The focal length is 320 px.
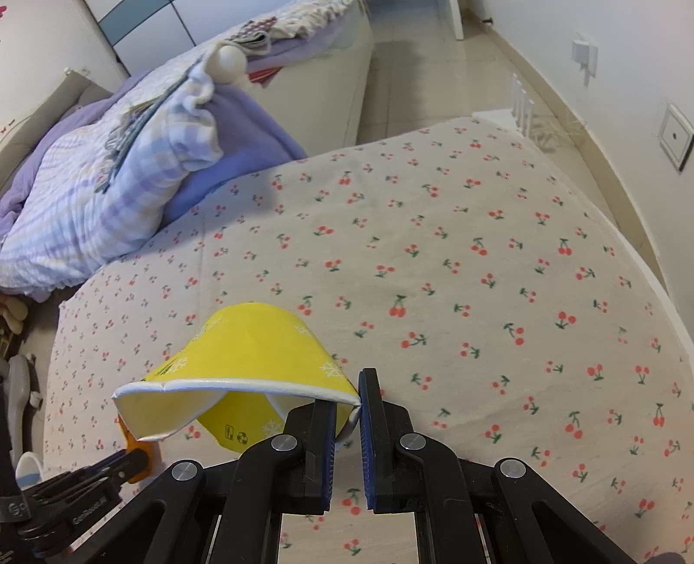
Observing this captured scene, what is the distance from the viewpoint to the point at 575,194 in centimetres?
25.5

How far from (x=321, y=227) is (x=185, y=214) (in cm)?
20.9

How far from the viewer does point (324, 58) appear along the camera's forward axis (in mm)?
614

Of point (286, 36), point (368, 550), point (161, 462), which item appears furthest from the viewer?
point (286, 36)

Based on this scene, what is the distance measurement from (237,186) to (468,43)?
5.580ft

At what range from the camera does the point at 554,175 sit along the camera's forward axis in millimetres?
271

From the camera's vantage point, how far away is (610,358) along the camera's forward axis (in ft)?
0.567

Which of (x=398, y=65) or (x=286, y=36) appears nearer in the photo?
(x=286, y=36)

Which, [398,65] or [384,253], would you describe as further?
[398,65]

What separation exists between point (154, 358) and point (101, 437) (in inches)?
4.85

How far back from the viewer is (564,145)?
0.728 meters

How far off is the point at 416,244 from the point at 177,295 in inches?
9.97

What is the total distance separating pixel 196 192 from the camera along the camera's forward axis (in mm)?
368

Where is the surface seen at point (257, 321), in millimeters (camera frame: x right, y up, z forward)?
(-34, -10, 116)

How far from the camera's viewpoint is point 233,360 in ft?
0.304

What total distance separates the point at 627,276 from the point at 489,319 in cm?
13.8

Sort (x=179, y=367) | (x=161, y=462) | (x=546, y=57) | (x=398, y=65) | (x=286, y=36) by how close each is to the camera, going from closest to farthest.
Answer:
1. (x=179, y=367)
2. (x=161, y=462)
3. (x=286, y=36)
4. (x=546, y=57)
5. (x=398, y=65)

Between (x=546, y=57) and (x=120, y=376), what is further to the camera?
(x=546, y=57)

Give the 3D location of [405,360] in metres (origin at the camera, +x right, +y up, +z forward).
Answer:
(0.039, -0.047, 0.223)

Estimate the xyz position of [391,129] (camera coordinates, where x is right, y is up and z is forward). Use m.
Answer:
(0.138, 0.537, 0.954)

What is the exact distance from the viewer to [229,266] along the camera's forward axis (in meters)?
0.318

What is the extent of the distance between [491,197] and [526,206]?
35 mm

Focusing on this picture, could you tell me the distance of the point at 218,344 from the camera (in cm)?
10.1
